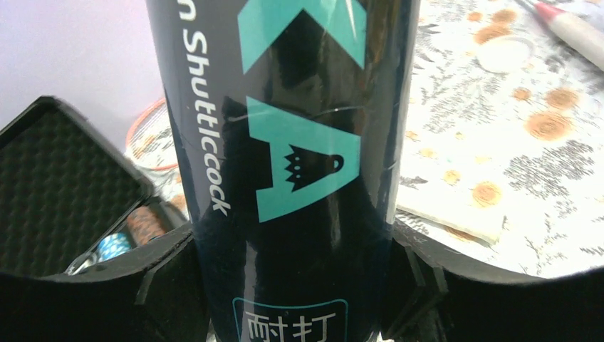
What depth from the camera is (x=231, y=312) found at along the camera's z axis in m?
0.089

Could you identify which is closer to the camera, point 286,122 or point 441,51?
point 286,122

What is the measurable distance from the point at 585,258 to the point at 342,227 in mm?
306

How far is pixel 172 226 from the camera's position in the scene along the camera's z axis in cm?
39.4

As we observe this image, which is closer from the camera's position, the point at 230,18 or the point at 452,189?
the point at 230,18

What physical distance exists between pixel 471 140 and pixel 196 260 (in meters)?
0.352

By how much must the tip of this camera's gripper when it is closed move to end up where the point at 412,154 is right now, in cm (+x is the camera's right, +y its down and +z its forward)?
(13.7, -4.4, 22.9)

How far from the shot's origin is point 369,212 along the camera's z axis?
77mm

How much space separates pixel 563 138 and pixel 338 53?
1.237ft

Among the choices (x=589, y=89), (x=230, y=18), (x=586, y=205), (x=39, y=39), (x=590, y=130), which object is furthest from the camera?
(x=39, y=39)

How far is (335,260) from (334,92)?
0.138 ft

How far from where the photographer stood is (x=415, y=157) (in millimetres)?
375

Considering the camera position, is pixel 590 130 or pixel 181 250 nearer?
pixel 181 250

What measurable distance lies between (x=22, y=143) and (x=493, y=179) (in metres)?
0.621

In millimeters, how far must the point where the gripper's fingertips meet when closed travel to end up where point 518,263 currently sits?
245

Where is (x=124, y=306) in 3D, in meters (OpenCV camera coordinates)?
(-0.038, 0.028, 0.064)

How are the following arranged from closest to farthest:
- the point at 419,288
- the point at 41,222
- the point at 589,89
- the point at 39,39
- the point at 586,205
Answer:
1. the point at 419,288
2. the point at 586,205
3. the point at 589,89
4. the point at 41,222
5. the point at 39,39

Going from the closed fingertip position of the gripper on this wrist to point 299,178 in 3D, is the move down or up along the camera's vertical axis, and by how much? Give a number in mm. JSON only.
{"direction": "up", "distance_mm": 18}

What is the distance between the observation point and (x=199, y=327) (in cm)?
10.8

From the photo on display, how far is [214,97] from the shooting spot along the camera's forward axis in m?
0.061

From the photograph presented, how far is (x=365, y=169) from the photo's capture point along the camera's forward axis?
2.78 inches

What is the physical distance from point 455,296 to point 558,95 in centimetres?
39.9

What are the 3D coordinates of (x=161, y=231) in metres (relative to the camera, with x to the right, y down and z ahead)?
(-0.181, 0.073, 0.388)

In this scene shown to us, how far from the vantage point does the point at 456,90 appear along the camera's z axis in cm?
40.2

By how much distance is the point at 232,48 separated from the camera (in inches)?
2.21

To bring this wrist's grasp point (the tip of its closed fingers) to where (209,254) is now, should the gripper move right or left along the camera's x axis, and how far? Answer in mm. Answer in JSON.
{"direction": "left", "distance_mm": 24}

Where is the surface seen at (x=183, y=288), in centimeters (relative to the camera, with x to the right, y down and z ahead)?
(-3.7, 3.5, 9.4)
